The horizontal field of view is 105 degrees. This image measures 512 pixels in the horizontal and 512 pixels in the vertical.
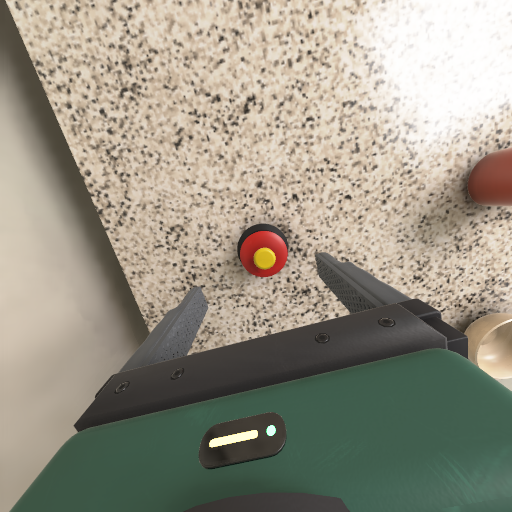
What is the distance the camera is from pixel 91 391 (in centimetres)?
38.8

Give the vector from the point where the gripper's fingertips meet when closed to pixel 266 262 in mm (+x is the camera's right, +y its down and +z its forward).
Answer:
(10, -16, 61)

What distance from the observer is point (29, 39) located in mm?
242

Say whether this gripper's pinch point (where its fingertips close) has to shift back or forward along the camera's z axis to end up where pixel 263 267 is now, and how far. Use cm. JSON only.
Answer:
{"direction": "forward", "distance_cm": 6.2}

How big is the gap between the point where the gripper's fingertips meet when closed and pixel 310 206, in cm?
16.7

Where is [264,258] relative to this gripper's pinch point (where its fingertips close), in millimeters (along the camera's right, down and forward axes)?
(7, -21, 59)

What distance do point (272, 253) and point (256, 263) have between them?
0.024m

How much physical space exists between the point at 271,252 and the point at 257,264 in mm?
23

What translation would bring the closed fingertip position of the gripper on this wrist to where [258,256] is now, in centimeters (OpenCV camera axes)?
(0.0, -2.4, 5.9)

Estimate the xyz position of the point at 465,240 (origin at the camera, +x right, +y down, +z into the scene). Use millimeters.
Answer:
(330, -24, 306)

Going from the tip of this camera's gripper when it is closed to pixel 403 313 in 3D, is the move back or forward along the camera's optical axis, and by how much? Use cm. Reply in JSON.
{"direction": "back", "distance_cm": 12.1}

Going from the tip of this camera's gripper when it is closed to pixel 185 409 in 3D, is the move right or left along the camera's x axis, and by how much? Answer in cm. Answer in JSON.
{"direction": "left", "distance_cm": 2.2}

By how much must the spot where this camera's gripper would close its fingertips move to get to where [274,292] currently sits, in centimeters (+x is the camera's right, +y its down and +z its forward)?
(2.8, 3.7, 14.2)

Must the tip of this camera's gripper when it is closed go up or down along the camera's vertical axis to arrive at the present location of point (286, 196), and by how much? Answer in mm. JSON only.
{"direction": "up", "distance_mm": 113}

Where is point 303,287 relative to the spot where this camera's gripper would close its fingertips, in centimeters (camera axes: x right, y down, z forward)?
(7.6, 2.8, 14.0)

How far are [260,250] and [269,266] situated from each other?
0.93 inches

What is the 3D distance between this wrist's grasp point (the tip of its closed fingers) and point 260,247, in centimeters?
8.6

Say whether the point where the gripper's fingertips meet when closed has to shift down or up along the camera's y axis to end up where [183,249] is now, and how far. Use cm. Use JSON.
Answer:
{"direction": "up", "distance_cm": 3.5}

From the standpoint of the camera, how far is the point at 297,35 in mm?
243

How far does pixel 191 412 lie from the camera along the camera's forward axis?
51 mm
